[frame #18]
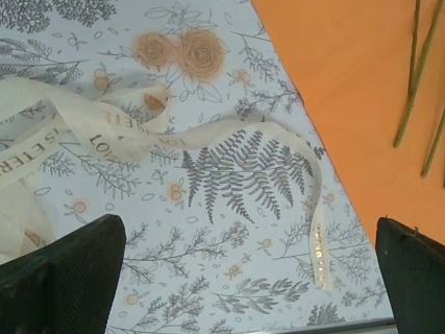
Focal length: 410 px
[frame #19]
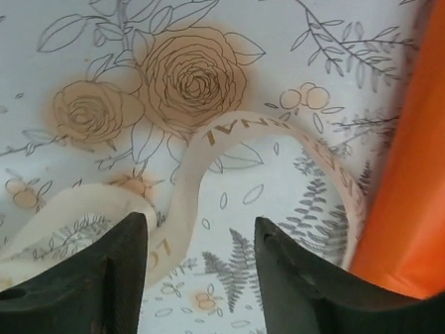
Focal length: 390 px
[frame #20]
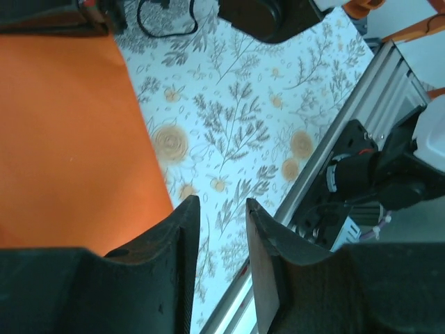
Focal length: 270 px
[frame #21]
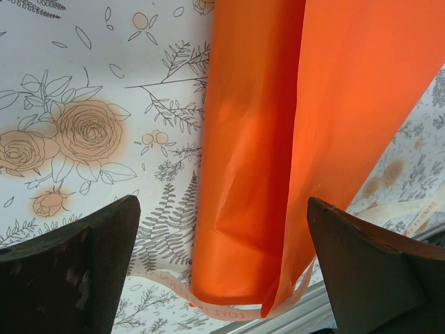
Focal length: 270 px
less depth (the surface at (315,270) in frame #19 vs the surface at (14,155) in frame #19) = surface at (315,270) in frame #19
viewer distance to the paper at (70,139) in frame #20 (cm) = 22.7
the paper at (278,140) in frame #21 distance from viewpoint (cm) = 19.8
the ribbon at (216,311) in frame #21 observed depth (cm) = 27.7
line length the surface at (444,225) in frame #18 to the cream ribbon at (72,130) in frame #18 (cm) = 47.0
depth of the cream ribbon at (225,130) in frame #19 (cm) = 15.4
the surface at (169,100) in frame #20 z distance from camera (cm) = 28.7
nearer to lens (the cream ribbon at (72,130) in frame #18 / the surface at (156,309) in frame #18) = cream ribbon at (72,130) in frame #18
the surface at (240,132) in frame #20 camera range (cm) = 32.2
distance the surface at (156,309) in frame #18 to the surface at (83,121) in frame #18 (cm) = 17.3
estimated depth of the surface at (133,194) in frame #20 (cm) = 24.6
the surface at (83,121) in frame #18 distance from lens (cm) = 28.9
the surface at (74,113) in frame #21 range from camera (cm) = 17.1
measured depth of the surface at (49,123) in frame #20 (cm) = 22.1
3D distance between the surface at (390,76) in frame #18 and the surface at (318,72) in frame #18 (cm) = 10.6
